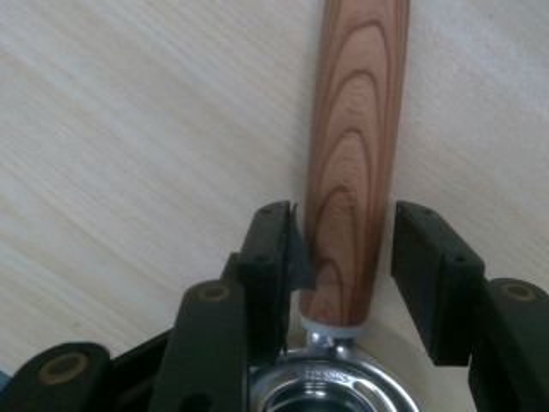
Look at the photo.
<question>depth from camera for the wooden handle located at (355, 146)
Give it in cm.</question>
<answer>8.3 cm.</answer>
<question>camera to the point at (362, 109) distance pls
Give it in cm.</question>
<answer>8.0 cm.</answer>
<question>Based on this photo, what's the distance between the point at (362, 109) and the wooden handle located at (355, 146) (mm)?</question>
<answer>8 mm.</answer>
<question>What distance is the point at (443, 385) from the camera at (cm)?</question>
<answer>13.4 cm.</answer>
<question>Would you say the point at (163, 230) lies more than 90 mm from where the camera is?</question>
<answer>Yes.</answer>
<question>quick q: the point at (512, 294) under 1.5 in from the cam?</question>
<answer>No.</answer>
